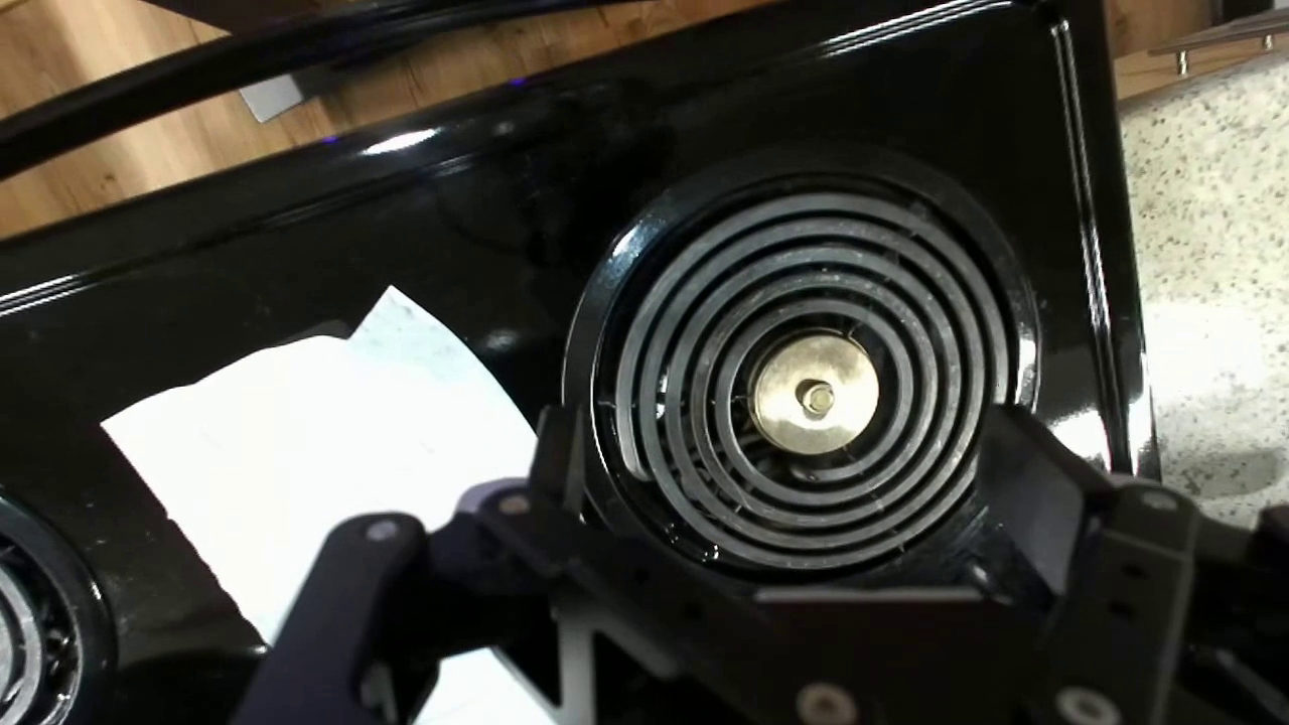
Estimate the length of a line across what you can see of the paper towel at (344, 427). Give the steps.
Real size ≈ 16.1 cm
Endpoints: (184, 533), (467, 347)
Size in the image = √((467 − 184)² + (533 − 347)²) = 339 px
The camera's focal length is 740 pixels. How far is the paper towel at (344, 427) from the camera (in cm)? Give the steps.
Distance = focal length × real size ÷ size in the image = 740 × 16.1 ÷ 339 = 35.1 cm
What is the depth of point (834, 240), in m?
0.330
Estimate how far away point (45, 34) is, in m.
1.046
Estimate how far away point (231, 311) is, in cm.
32.6
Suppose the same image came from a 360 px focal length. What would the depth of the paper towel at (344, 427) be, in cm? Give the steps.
Distance = focal length × real size ÷ size in the image = 360 × 16.1 ÷ 339 = 17.1 cm
